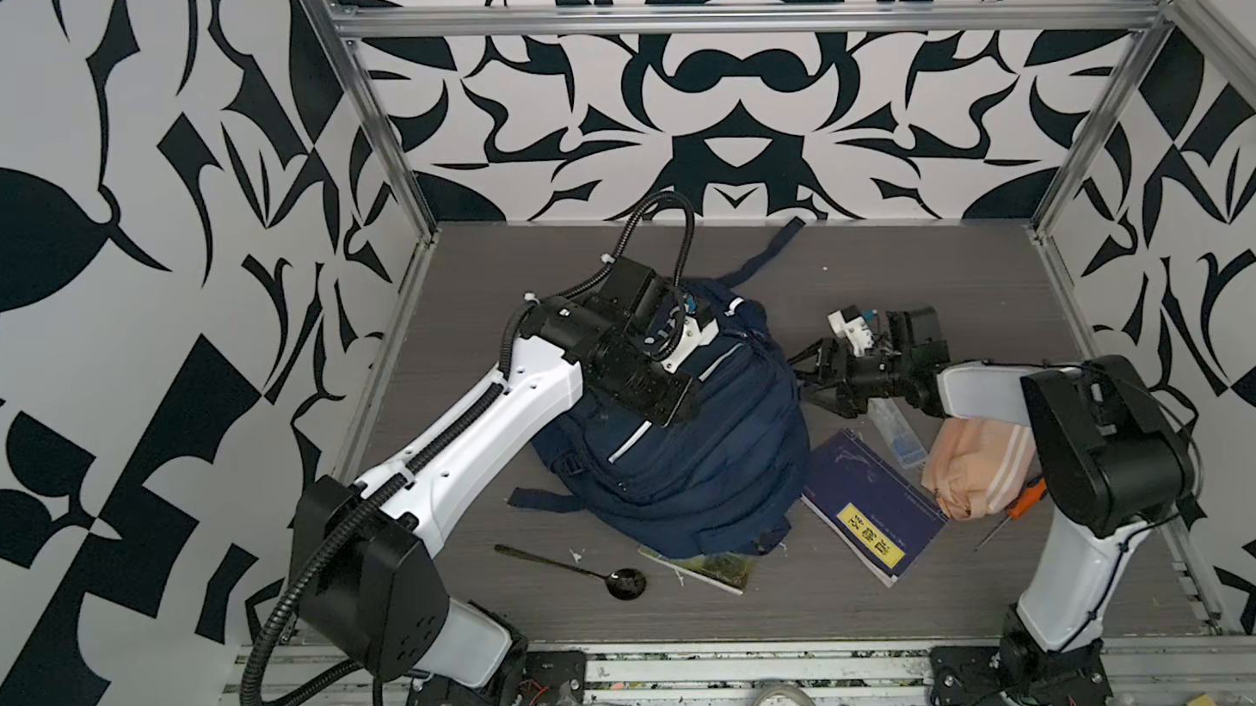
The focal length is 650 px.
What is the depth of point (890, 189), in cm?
123.6
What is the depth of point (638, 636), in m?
0.80
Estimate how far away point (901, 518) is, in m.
0.88
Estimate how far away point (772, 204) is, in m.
1.26
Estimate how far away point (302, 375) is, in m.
0.92
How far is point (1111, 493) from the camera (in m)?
0.51
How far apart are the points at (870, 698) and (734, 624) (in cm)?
17.3
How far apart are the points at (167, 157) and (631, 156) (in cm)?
66.0
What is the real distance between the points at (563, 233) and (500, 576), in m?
0.62
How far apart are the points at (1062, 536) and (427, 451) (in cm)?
53.3
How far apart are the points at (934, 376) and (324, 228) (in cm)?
89.0
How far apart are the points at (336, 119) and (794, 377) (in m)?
0.80
